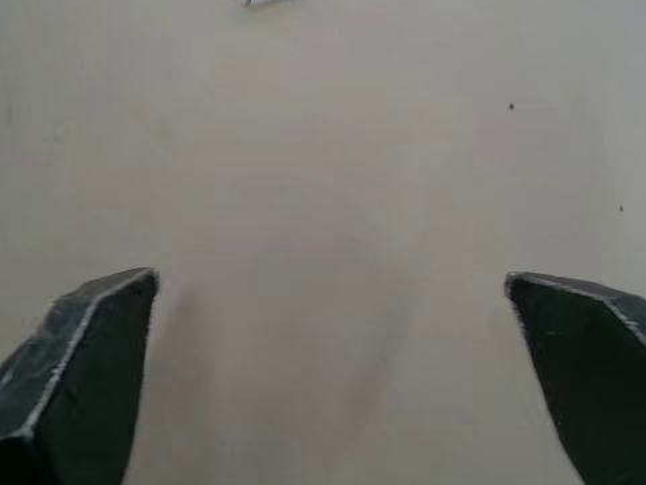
### I'd like the distance from the camera to pixel 46,364. Tell me briefly.
Relative to the camera, pixel 46,364 sits at a depth of 0.063 metres.

### Need to know the nearer one: pixel 321,331 or pixel 71,368. Tell me briefly.
Out of pixel 321,331 and pixel 71,368, closest to the camera is pixel 71,368.

### For this image, determine the depth of pixel 431,245. Tell me briefly.
The depth of pixel 431,245 is 0.133 metres.

